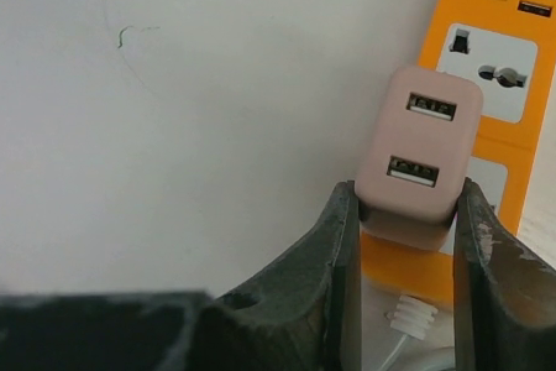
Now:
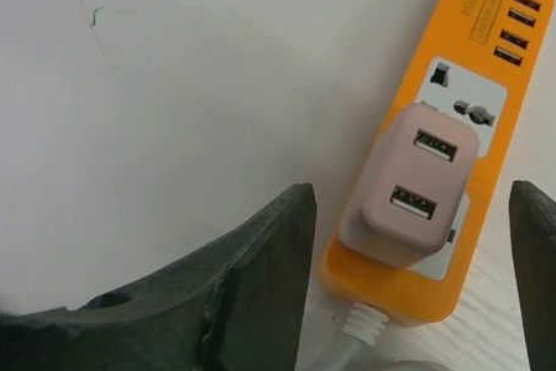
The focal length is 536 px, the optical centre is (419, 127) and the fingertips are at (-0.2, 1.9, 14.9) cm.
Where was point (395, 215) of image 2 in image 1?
[396, 188]
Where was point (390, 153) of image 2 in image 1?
[380, 122]
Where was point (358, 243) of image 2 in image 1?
[376, 227]
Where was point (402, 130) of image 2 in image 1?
[391, 95]
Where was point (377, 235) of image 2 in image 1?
[383, 213]
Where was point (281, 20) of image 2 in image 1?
[294, 13]
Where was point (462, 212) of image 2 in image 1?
[495, 182]
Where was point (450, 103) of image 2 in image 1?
[474, 70]
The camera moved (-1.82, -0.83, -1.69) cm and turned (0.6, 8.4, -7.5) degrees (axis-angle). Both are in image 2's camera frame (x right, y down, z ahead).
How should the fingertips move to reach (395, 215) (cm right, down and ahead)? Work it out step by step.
Match in image 1: (396, 188)
Lens distortion: small
Without the rotation = (396, 188) rotated by (-0.6, -8.4, 7.5) degrees = (308, 186)
Parallax in x = 308 - 395 = -87 px
Pixels from centre = 308 - 419 = -111 px
Depth = (focal length * move right - pixels from centre * move ahead) / parallax = (536 * (-1.82) - (-111) * (-1.69)) / (-87) = (-975.52 - 187.59) / (-87) = -1163.11 / (-87) = 13.4 cm
Right of the camera = (x - centre x) * depth / focal length = (395 - 419) * 13.4 / 536 = -0.6 cm
Down from the camera = (y - centre y) * depth / focal length = (215 - 127) * 13.4 / 536 = 2.2 cm
From the fingertips = (right, down, depth) - fingertips = (-0.6, 2.2, 13.4) - (-0.2, 1.9, 14.9) = (-0.4, 0.3, -1.5) cm
Between the fingers? maybe
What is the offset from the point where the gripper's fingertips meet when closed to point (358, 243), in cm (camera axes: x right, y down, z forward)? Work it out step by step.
Match in image 1: (376, 227)
Lens distortion: small
Without the rotation = (376, 227) rotated by (-0.6, -8.4, 7.5) degrees = (282, 223)
Parallax in x = 282 - 358 = -76 px
Pixels from centre = 282 - 419 = -137 px
Depth = (focal length * move right - pixels from centre * move ahead) / parallax = (536 * (-1.82) - (-137) * (-1.69)) / (-76) = (-975.52 - 231.53) / (-76) = -1207.05 / (-76) = 15.9 cm
Right of the camera = (x - centre x) * depth / focal length = (358 - 419) * 15.9 / 536 = -1.8 cm
Down from the camera = (y - centre y) * depth / focal length = (243 - 127) * 15.9 / 536 = 3.4 cm
From the fingertips = (right, down, depth) - fingertips = (-1.8, 3.4, 15.9) - (-0.2, 1.9, 14.9) = (-1.6, 1.5, 1.0) cm
Between the fingers? maybe
